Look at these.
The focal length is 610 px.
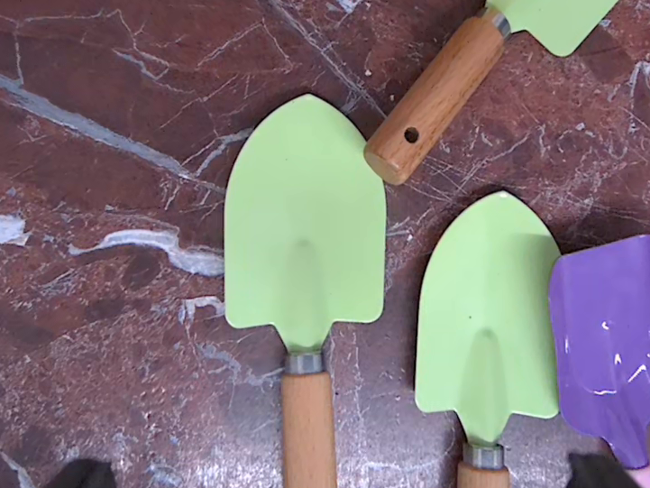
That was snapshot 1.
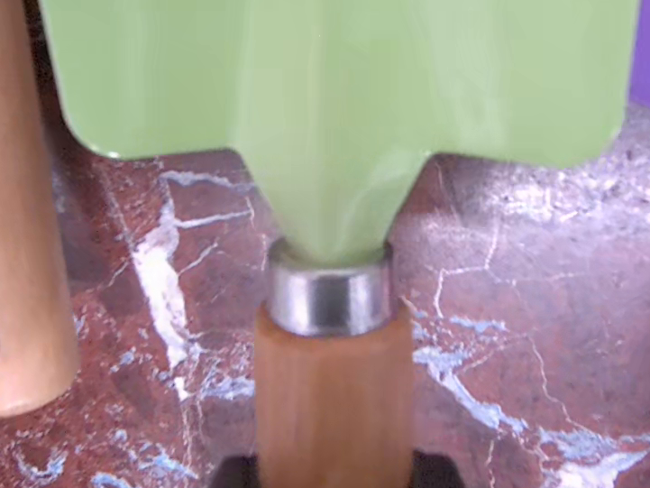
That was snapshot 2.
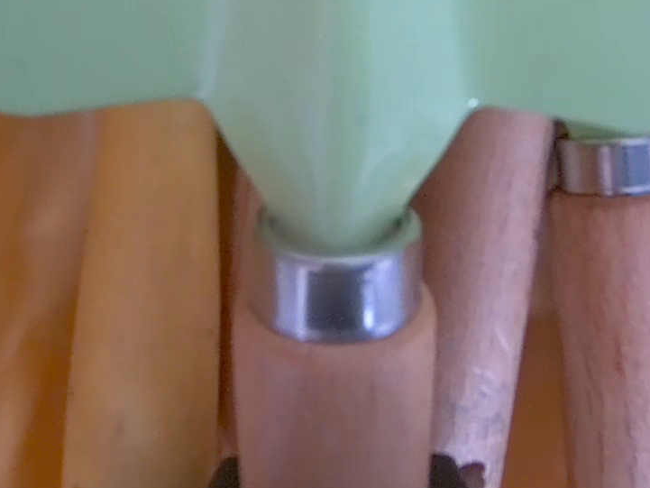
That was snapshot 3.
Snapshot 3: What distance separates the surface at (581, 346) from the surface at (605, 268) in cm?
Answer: 1.4 cm.
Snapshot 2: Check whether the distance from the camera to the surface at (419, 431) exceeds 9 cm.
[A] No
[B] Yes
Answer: B
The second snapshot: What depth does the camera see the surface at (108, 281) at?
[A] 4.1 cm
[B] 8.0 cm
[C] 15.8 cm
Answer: C
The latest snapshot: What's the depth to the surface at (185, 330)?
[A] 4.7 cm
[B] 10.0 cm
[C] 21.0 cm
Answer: B
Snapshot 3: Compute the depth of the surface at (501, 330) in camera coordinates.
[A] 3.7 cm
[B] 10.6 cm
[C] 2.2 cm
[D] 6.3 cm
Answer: B
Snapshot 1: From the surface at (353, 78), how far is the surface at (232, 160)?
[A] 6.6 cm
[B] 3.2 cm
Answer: A
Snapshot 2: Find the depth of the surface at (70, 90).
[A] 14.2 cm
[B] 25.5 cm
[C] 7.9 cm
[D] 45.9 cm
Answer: C
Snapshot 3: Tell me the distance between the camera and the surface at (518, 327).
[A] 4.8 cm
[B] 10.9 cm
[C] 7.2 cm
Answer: B
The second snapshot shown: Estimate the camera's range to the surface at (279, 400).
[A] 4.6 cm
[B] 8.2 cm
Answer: B
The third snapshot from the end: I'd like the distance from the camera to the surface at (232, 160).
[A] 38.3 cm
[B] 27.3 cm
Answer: B
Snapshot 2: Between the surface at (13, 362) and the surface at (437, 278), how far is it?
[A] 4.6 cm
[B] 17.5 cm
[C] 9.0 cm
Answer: C
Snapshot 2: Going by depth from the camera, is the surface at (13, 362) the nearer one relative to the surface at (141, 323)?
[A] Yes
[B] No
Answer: A
